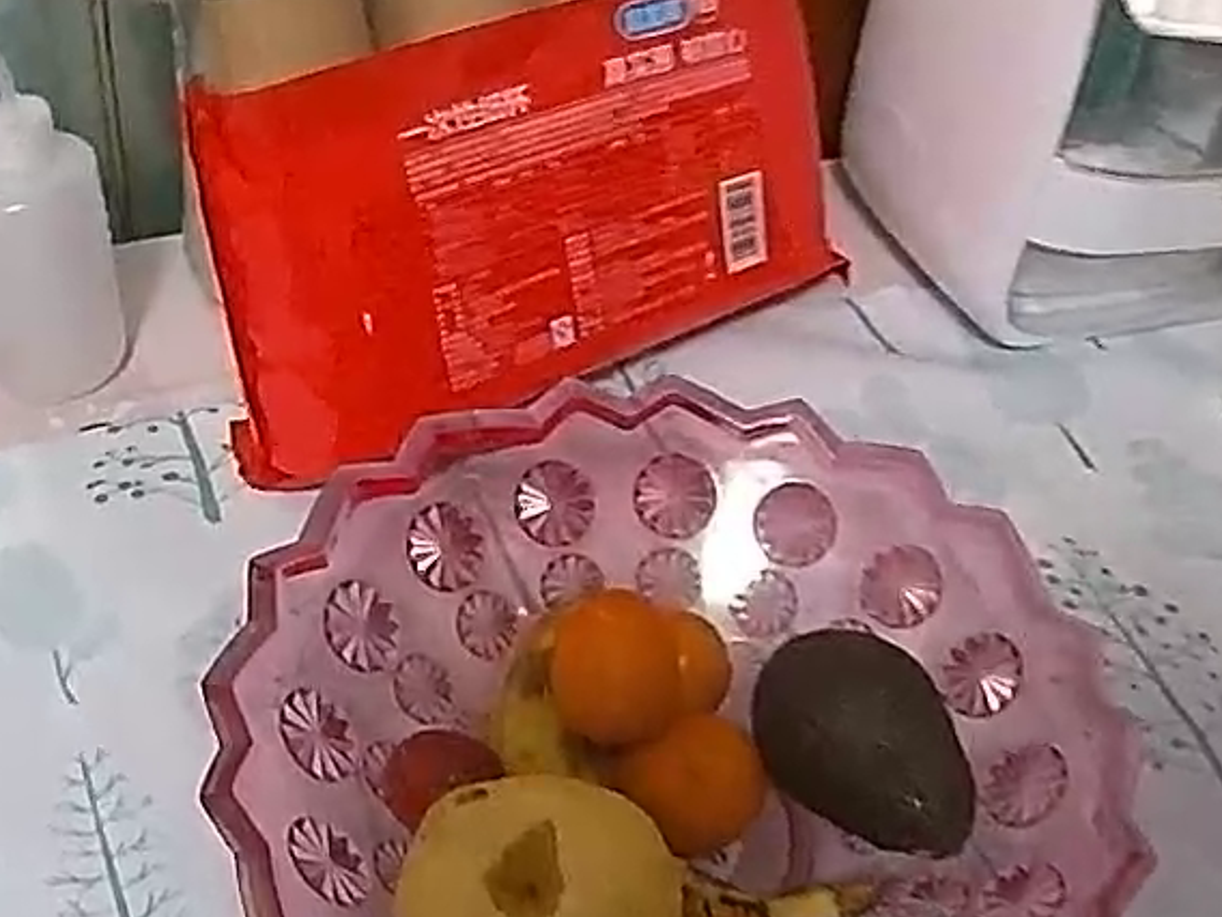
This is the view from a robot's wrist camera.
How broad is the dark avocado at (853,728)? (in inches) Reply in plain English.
roughly 2.2 inches
